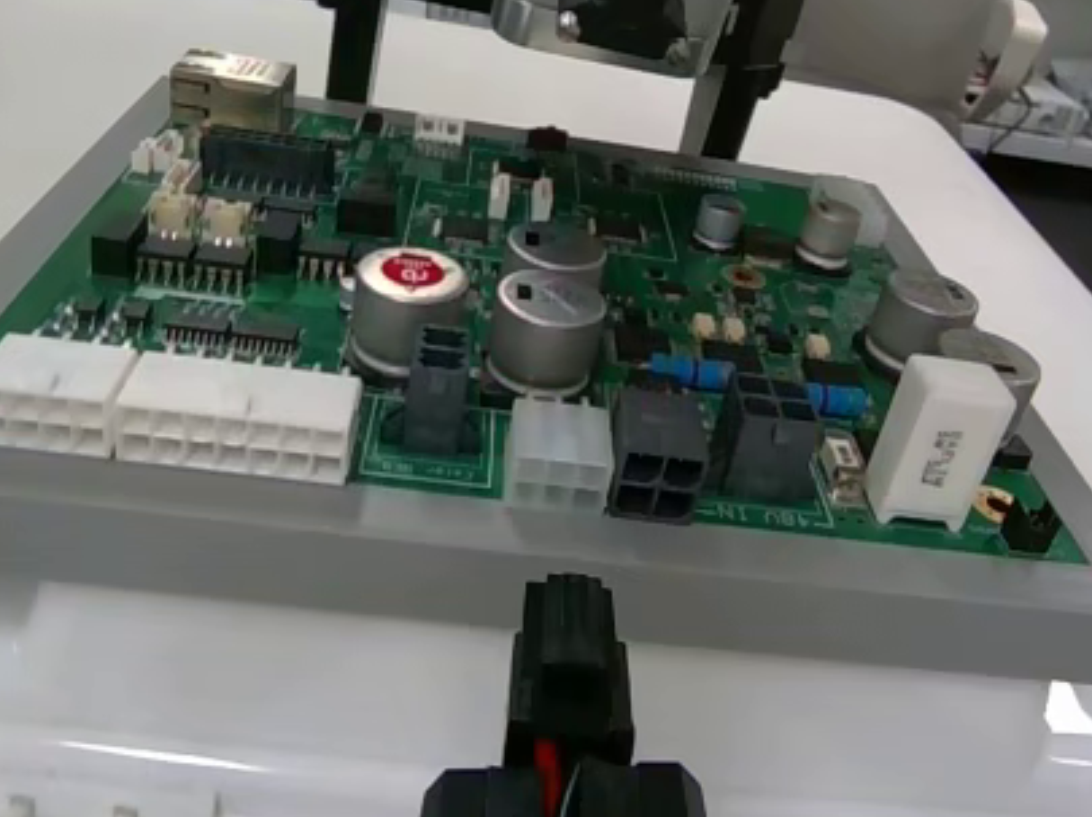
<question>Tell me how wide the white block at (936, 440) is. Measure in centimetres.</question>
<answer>1.5 centimetres</answer>
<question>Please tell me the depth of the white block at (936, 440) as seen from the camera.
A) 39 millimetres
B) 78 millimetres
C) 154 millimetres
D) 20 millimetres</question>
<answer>C) 154 millimetres</answer>
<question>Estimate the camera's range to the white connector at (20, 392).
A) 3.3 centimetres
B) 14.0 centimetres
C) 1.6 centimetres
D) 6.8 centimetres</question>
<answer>B) 14.0 centimetres</answer>
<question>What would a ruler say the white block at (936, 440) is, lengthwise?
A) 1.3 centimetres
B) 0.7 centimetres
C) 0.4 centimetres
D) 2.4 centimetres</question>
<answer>D) 2.4 centimetres</answer>
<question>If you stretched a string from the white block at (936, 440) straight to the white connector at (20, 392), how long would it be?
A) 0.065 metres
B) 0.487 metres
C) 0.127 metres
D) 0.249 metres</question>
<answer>C) 0.127 metres</answer>
